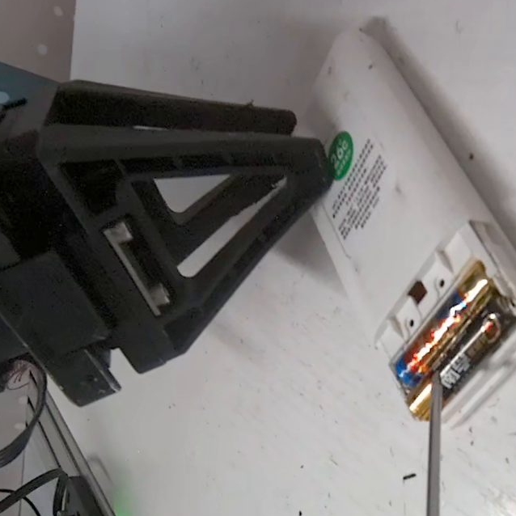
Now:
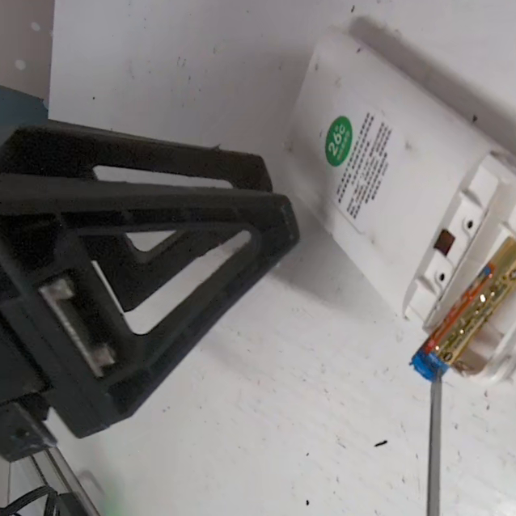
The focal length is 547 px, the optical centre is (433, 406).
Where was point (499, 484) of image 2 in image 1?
out of view
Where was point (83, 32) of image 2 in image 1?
[103, 22]
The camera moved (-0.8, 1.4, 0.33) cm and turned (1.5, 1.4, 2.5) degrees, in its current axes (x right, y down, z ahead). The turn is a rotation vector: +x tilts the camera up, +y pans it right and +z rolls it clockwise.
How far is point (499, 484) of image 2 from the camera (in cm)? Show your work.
Same point in image 1: out of view, so can't triangulate
Depth ≈ 16.1 cm
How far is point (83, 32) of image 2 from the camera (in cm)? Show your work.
Same point in image 1: (103, 22)
Lens distortion: small, but non-square pixels can throw off triangulation
Depth ≈ 40.8 cm
